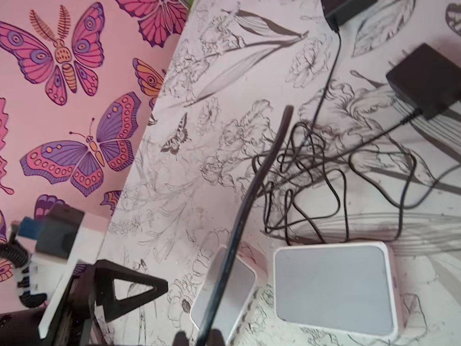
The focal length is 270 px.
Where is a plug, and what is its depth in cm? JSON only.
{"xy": [430, 83], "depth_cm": 22.0}
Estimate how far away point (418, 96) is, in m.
0.224
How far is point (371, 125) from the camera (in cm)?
26.9
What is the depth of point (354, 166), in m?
0.271
